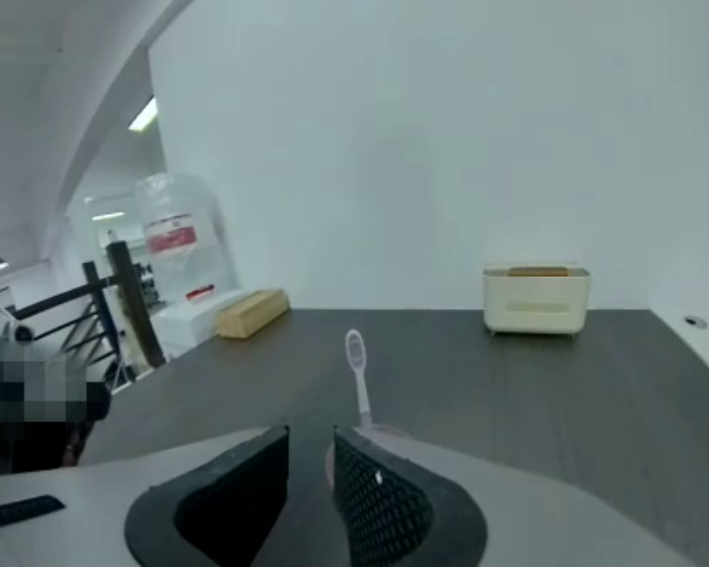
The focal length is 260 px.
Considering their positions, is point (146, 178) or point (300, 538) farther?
point (146, 178)

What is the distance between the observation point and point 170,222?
0.673 metres

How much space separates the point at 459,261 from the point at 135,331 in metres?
2.176

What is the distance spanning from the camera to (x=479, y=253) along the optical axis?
0.610 m

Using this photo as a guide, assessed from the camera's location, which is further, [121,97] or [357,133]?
[121,97]

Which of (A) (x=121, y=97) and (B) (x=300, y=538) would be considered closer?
(B) (x=300, y=538)

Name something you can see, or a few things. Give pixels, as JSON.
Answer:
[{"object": "toothbrush", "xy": [355, 363]}]

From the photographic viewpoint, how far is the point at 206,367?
1.741ft

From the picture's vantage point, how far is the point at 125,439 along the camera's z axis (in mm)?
293

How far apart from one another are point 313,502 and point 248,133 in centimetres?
92.7

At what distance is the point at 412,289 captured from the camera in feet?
2.291

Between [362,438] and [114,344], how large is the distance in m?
2.395

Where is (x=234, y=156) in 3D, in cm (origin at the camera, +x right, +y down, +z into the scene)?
(-38.8, -43.9, 77.4)

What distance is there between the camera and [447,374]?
430 millimetres

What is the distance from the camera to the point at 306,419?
1.174 ft

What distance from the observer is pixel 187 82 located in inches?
29.34

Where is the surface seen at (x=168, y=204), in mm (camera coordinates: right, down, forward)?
(-571, -261, 674)

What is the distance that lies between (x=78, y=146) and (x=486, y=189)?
8.259 ft
